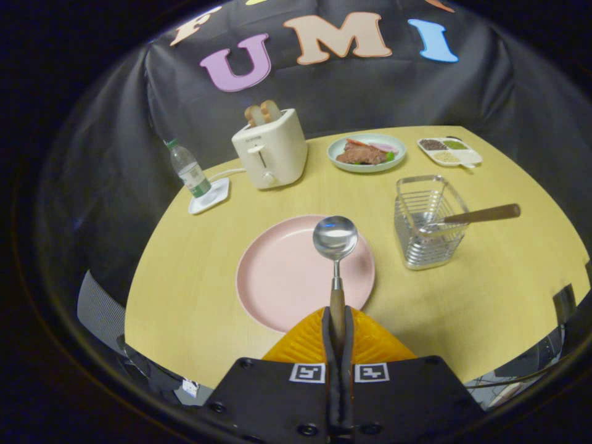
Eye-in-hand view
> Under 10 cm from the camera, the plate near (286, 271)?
no
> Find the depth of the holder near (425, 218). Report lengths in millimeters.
266 mm
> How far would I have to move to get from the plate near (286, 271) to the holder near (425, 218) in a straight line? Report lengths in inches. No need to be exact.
9 in
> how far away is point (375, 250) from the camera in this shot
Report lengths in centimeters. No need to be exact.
28 cm
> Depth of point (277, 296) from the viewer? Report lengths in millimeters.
269 mm
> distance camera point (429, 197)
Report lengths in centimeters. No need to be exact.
24 cm
